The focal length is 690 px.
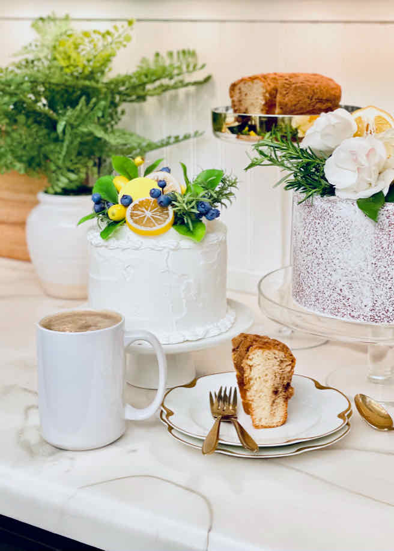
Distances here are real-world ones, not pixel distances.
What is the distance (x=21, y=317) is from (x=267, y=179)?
0.54m

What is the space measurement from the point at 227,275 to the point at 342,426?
72cm

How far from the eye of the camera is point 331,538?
0.63 m

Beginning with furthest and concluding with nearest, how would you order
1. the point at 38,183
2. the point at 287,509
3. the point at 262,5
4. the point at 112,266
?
the point at 38,183
the point at 262,5
the point at 112,266
the point at 287,509

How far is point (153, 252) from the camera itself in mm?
895

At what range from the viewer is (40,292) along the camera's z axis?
1442 mm

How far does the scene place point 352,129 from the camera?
0.81 meters

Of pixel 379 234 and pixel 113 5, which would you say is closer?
pixel 379 234

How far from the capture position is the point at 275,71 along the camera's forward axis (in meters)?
1.28

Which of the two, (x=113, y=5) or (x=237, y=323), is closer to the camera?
(x=237, y=323)

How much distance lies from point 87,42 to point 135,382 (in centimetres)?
80

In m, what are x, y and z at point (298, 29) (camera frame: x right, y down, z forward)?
(0.18, -0.44, 1.23)

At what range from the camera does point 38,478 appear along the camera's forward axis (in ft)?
2.39

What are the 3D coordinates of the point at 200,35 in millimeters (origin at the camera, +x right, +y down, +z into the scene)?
(7, -474, 1355)

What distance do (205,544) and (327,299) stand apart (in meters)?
0.33

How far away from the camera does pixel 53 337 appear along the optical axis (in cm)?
74

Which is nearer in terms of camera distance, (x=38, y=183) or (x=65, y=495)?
(x=65, y=495)

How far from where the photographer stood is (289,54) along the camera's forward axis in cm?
126

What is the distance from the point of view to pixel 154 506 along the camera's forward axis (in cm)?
68

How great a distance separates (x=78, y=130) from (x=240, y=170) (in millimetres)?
331

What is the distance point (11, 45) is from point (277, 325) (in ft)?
3.03

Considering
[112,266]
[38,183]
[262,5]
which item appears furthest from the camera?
[38,183]

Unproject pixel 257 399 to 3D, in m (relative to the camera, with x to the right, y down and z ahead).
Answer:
(0.07, 0.14, 0.80)
